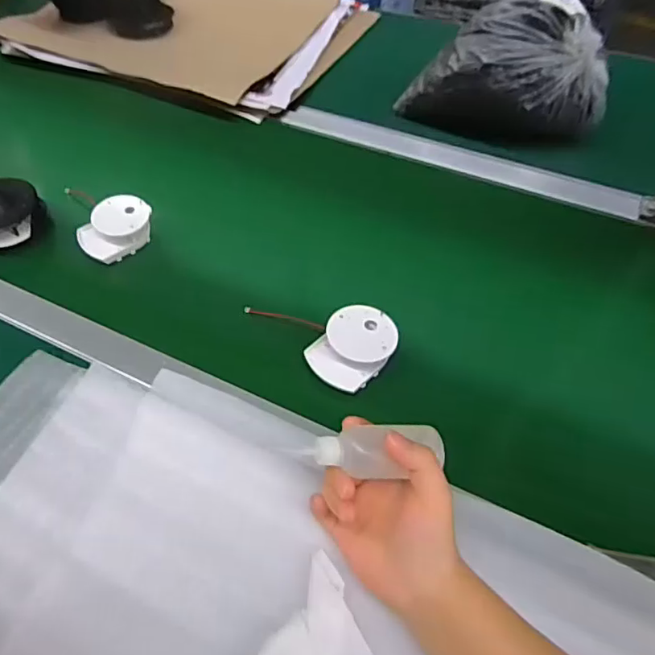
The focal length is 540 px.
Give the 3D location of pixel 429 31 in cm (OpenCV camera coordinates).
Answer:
(15.6, -49.2, 97.0)

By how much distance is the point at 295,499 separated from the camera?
1.377ft

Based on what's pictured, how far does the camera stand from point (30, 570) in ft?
1.18

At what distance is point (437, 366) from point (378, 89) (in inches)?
18.01

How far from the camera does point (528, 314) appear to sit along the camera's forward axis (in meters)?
0.89

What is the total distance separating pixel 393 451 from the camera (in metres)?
0.37

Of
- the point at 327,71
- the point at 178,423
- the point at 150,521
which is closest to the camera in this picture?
the point at 150,521

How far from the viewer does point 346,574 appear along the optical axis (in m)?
0.40

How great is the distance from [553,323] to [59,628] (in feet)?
2.46

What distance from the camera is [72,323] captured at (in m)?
0.50

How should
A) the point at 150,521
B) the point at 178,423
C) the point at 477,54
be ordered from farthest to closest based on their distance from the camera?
1. the point at 477,54
2. the point at 178,423
3. the point at 150,521

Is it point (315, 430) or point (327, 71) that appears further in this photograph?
point (327, 71)

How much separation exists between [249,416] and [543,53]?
0.58m

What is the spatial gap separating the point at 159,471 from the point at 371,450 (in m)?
0.17

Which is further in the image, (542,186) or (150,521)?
(542,186)

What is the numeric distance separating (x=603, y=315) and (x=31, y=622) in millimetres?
761

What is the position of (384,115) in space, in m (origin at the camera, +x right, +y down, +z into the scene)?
(0.070, -0.300, 0.809)

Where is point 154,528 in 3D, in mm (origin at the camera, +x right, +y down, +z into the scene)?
(-134, 155, 388)

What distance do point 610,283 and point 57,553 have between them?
73.5cm

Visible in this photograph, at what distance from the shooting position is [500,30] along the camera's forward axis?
731 millimetres

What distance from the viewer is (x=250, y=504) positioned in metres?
0.41

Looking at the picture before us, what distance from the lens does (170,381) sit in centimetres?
47.3

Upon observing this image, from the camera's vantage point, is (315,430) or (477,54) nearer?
(315,430)
